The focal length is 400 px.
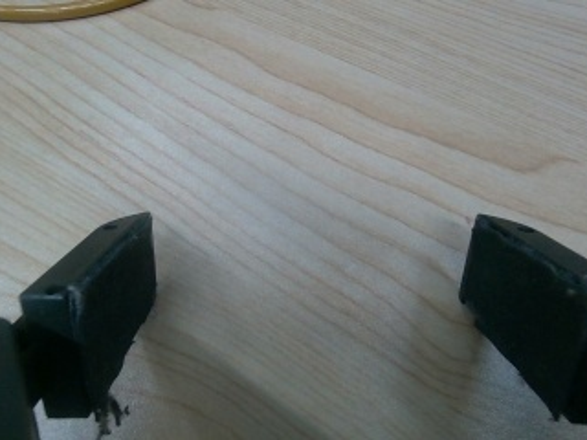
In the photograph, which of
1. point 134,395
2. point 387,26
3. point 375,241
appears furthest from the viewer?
point 387,26

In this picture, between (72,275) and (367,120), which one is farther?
(367,120)

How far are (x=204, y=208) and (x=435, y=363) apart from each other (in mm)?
72

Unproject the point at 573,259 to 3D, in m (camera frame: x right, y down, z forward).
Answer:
(0.047, 0.007, 0.070)

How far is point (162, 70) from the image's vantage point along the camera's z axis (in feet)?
0.449

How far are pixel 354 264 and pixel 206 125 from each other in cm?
6.4

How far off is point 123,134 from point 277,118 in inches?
1.95

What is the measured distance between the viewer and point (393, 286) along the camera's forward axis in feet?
0.345

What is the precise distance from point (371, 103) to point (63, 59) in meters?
0.110

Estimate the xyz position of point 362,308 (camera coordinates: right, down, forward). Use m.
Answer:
(0.017, 0.023, 0.102)

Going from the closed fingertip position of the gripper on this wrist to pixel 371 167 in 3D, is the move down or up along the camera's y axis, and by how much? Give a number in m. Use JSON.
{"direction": "up", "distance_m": 0.024}

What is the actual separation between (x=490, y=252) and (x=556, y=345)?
0.85 inches

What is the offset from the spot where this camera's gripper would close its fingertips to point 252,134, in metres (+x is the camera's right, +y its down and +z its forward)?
(-0.015, -0.036, 0.013)

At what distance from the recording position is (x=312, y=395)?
0.092 m

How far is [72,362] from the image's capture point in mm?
61

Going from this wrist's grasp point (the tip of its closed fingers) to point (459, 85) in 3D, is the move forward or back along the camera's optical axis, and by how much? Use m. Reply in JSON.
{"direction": "forward", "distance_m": 0.027}

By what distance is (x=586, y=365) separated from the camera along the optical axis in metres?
0.062

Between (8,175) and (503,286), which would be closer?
(503,286)

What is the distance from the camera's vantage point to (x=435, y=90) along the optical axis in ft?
0.453

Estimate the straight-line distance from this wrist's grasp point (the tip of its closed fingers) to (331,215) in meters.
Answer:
0.013

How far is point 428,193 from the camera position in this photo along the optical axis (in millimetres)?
119

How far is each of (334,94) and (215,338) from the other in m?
0.088

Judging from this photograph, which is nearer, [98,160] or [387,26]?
[98,160]

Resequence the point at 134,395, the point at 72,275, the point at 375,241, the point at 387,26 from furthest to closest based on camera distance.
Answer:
the point at 387,26
the point at 375,241
the point at 134,395
the point at 72,275

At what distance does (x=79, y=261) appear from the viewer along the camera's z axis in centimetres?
6.8

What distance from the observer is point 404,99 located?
13.5 centimetres

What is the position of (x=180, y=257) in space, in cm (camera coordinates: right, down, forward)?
(-3.0, 1.0, 10.5)
